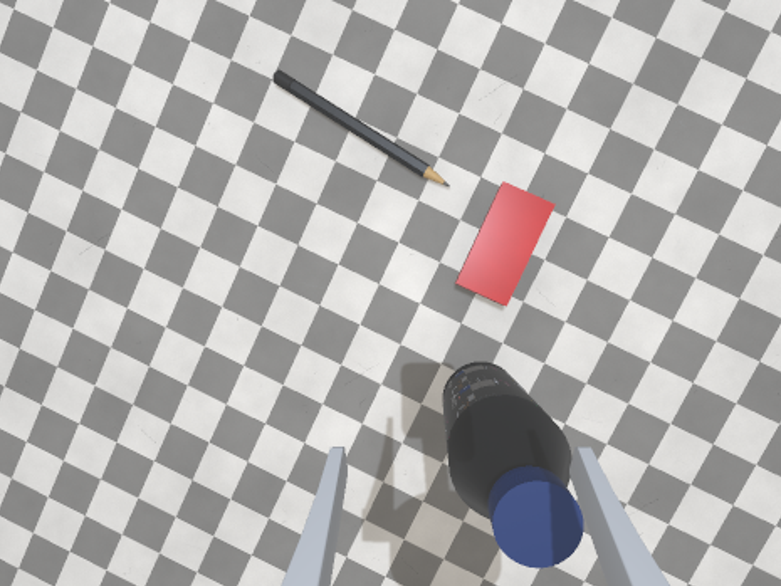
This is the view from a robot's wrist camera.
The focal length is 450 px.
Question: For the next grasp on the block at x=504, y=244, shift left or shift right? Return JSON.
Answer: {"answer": "right"}

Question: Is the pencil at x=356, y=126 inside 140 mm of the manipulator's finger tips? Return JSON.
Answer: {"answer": false}

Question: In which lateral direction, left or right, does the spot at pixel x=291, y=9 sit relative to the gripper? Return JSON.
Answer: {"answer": "left"}

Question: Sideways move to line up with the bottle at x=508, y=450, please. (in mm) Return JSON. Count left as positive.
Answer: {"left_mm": -25}

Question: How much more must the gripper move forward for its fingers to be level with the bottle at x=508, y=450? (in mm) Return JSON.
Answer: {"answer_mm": 39}

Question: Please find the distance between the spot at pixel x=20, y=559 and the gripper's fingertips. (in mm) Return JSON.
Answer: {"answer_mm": 424}

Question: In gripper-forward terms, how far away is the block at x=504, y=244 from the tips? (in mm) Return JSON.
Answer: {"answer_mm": 197}

